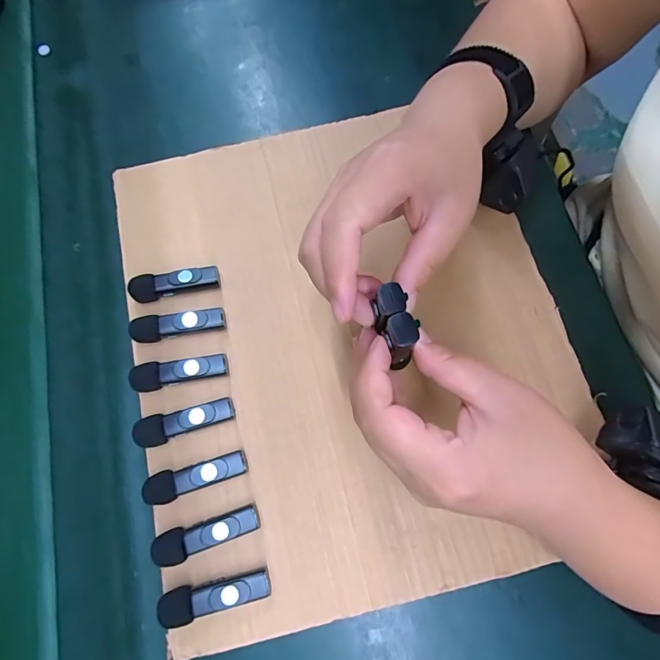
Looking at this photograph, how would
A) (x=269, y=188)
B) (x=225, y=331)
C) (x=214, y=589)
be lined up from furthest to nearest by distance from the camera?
(x=269, y=188)
(x=225, y=331)
(x=214, y=589)

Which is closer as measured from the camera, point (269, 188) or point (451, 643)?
point (451, 643)

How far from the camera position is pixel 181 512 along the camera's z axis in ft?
0.89

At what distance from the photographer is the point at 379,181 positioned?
0.18 m

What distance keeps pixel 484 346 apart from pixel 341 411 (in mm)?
110

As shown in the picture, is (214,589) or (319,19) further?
(319,19)

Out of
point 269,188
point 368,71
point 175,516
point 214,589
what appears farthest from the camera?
point 368,71

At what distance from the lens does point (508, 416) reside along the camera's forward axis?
185 mm

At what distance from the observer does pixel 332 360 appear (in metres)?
0.29

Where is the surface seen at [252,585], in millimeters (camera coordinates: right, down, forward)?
(-46, 151, 248)

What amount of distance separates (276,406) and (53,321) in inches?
7.00

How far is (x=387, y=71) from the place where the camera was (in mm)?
373

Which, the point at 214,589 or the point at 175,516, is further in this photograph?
the point at 175,516

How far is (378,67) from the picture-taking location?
37.5 centimetres

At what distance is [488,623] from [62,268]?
0.38 m

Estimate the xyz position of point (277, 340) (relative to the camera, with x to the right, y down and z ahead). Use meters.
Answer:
(-0.037, 0.007, 0.299)

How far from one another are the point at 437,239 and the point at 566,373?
154mm

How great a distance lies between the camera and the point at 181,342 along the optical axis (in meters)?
0.30

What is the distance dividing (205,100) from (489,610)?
437 millimetres

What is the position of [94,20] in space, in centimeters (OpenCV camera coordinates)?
(-22.1, -29.0, 39.4)

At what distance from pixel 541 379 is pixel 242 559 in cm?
22.9

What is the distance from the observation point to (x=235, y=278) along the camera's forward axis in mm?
314

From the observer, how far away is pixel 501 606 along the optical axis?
0.25 metres
